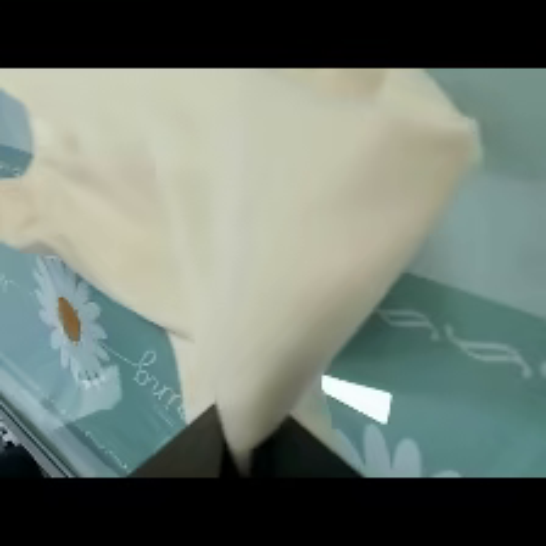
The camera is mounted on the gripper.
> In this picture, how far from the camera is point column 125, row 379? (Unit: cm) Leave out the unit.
43.4
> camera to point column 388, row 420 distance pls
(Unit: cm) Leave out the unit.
24.3
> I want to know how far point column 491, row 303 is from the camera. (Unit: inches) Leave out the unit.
7.4
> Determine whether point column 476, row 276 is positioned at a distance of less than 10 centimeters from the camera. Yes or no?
no
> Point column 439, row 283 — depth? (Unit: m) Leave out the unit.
0.202
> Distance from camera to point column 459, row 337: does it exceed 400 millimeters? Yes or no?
no
